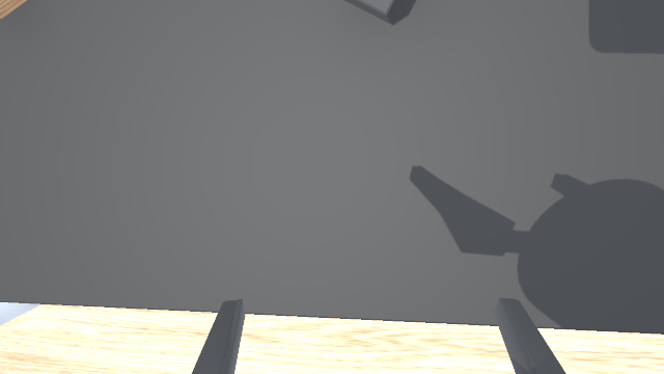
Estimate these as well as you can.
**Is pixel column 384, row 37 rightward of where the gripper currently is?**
Yep.

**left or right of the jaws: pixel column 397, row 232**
right

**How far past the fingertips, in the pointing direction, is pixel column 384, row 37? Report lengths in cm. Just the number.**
15.4

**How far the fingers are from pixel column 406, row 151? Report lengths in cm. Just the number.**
13.3

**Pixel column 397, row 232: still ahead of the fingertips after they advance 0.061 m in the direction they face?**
Yep.

